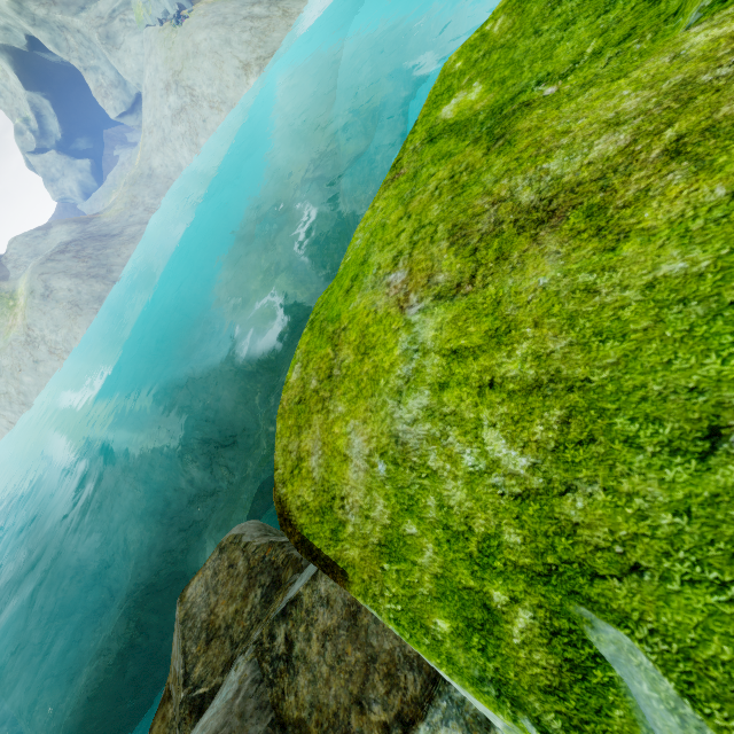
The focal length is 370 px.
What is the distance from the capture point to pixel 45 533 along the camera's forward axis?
26.2m

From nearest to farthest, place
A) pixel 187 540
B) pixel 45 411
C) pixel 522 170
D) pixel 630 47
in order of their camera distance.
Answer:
pixel 522 170 → pixel 630 47 → pixel 187 540 → pixel 45 411

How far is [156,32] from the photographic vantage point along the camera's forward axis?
3422 cm

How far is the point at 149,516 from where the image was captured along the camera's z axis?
72.4 feet

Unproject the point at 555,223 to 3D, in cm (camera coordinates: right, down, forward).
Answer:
(55, -42, 107)

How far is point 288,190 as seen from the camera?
27.3m

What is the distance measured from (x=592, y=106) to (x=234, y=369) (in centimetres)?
2316

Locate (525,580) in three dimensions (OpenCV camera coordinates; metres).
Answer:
(0.41, 0.56, 0.95)

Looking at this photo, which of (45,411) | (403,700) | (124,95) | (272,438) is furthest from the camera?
(124,95)

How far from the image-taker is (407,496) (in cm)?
124

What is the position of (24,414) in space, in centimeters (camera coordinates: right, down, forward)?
(-2587, 360, 2773)

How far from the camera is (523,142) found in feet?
4.19

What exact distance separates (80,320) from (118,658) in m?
21.9

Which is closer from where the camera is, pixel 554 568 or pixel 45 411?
pixel 554 568

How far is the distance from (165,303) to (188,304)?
5.33 ft

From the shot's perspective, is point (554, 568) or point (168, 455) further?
point (168, 455)

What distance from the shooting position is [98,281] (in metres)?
28.3

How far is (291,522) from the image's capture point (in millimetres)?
1565

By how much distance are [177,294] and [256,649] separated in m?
27.1

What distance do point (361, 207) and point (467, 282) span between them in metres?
19.5

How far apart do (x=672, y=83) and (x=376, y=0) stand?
90.1 feet

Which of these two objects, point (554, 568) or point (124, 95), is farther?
point (124, 95)

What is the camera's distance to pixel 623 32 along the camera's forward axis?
1.46 m
